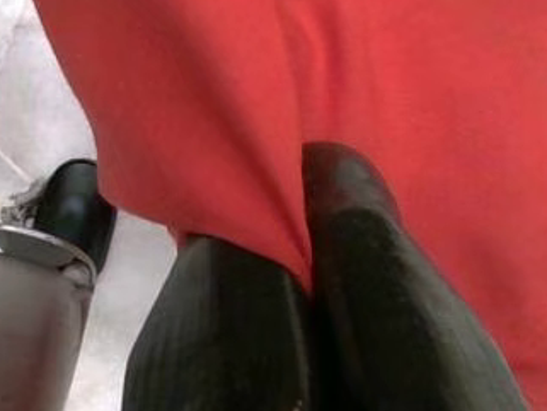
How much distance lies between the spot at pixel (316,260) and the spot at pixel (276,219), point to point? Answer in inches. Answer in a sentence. The actual distance between the spot at pixel (316,260) and the spot at pixel (276,219) is close to 0.2 in.
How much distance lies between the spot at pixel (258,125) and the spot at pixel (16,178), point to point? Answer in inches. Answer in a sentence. The actual distance between the spot at pixel (258,125) and the spot at pixel (16,178) is close to 23.4 in.
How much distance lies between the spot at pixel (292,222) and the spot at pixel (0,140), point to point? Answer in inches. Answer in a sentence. The actual distance between the spot at pixel (292,222) and the spot at pixel (0,140) is close to 23.7 in.
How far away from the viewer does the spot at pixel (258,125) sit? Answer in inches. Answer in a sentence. The estimated depth of the spot at pixel (258,125) from the camera is 2.7 in.
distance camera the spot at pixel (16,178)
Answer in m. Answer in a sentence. The spot at pixel (16,178) lies at roughly 0.615 m from the camera.
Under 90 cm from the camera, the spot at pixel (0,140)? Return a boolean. True
